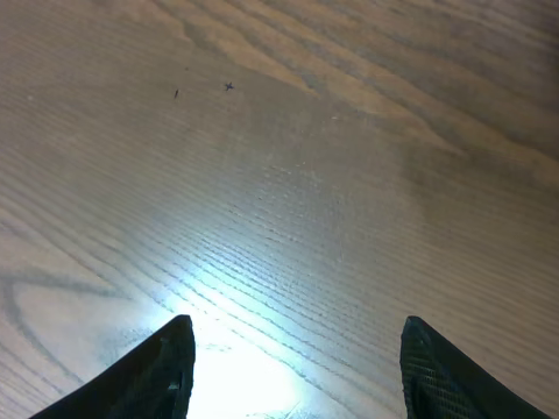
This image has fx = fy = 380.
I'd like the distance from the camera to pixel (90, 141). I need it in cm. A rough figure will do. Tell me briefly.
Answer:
The distance between the lens and pixel (90, 141) is 28cm.
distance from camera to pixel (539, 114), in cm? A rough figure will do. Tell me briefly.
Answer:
From where the picture was taken, pixel (539, 114) is about 22cm away.
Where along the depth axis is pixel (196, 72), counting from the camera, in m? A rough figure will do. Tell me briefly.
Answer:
The camera sees pixel (196, 72) at a depth of 0.26m.
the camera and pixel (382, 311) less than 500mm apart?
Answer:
Yep
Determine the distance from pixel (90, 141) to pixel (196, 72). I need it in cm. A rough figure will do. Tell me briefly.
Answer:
As the crow flies, pixel (90, 141) to pixel (196, 72) is 9cm.
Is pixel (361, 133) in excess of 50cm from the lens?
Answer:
Nope
